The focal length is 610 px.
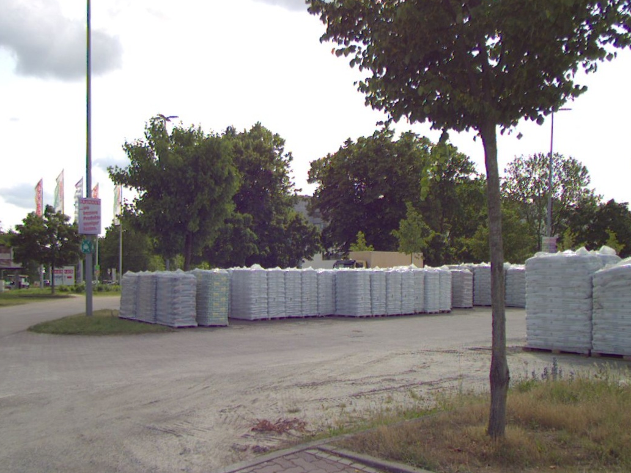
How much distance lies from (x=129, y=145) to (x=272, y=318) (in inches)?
322

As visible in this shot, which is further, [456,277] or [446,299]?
[456,277]

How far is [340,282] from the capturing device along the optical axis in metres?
23.6

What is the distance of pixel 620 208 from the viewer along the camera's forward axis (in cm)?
8020

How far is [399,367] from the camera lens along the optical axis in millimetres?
10005

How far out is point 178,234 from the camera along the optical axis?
2148 centimetres

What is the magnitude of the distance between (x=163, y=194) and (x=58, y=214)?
31.3 metres

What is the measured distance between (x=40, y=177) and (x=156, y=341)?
55.7m

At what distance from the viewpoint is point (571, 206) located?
3291 inches

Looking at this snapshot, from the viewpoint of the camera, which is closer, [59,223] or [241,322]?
[241,322]

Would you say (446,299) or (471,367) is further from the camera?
(446,299)

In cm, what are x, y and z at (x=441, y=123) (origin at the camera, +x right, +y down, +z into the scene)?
(102, -90, 523)

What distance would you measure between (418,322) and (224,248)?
26230 millimetres

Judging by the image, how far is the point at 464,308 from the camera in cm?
2851

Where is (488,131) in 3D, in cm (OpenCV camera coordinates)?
(133, -79, 497)

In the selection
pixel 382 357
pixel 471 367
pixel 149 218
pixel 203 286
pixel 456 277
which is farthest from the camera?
pixel 456 277

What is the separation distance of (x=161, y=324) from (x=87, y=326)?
2215mm

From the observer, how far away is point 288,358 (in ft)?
37.3

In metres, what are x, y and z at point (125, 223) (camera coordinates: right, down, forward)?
(-6.93, -0.46, 21.46)

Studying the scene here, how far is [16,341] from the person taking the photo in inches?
556

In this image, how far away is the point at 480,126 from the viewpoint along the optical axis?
5.02 m

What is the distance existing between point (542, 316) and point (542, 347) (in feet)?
2.65

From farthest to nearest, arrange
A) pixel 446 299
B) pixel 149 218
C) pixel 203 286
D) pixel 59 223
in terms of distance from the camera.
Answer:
pixel 59 223, pixel 446 299, pixel 149 218, pixel 203 286
